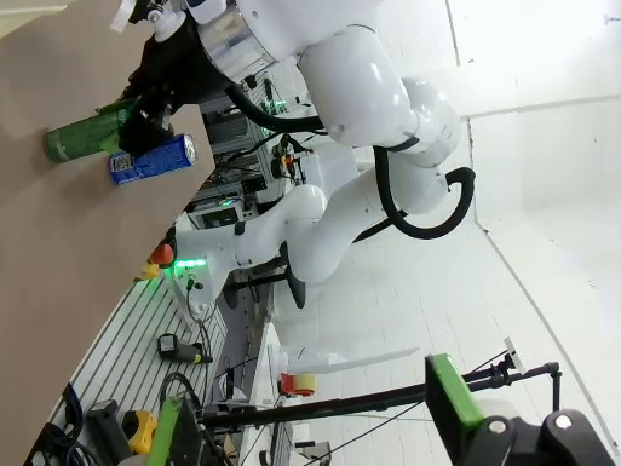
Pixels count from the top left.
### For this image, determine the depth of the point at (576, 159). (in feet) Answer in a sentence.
The point at (576, 159) lies at roughly 14.5 ft from the camera.

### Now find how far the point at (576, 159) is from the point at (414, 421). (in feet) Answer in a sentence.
The estimated distance from the point at (576, 159) to the point at (414, 421) is 11.9 ft.

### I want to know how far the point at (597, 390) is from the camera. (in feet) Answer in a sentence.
The estimated depth of the point at (597, 390) from the camera is 8.2 ft.

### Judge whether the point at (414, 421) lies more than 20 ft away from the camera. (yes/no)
No

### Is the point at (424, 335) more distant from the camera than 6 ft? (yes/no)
Yes

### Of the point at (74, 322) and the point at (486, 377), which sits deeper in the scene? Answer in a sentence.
Of the point at (74, 322) and the point at (486, 377), the more remote from the camera is the point at (486, 377).

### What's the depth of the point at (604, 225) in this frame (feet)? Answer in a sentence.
Along the camera's viewing axis, the point at (604, 225) is 13.4 ft out.

